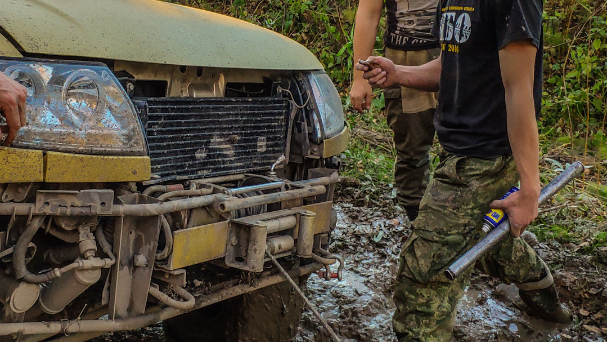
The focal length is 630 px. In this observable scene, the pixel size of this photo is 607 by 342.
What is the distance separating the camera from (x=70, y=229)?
5.75 feet

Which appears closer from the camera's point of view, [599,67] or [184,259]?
[184,259]

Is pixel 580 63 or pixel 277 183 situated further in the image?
pixel 580 63

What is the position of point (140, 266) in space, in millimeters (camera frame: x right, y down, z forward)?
(-490, 288, 1873)

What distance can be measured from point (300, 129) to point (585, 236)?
7.49 ft

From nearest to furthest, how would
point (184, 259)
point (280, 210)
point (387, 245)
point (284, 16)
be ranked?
point (184, 259) < point (280, 210) < point (387, 245) < point (284, 16)

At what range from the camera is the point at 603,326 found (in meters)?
3.40

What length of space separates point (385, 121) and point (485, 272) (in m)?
3.21

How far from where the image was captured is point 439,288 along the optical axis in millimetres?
2437

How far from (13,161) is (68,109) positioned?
24 cm

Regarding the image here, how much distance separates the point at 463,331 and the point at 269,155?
1.44m

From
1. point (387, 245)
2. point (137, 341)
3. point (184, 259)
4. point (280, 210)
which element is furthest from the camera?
point (387, 245)

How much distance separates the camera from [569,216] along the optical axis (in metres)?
4.46

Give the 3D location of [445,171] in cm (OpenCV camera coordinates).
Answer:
(53, 0, 252)

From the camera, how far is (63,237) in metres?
1.76

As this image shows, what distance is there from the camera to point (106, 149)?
1.80 m

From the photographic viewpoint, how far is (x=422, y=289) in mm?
2439

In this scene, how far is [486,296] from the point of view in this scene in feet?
12.0

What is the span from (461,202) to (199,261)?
40.0 inches

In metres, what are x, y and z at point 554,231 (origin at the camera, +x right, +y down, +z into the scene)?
(1.53, 0.37, 4.21)

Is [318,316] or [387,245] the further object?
[387,245]

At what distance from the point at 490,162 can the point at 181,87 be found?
1.17 m

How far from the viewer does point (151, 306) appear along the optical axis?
6.55 ft
